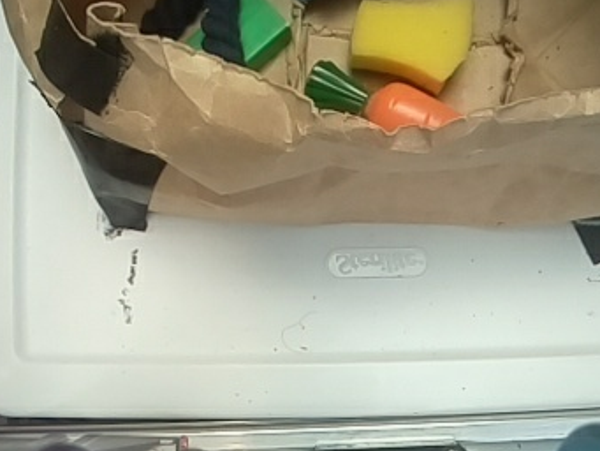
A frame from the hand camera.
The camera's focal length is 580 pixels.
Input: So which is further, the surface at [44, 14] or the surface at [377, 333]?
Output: the surface at [377, 333]
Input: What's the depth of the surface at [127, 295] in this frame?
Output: 11.2 in
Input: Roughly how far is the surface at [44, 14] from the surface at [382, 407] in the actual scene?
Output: 8.3 in
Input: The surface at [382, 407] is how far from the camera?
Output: 10.6 in
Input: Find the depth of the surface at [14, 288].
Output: 11.3 in
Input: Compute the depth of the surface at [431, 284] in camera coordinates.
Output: 10.9 in
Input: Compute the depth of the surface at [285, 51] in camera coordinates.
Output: 11.6 in
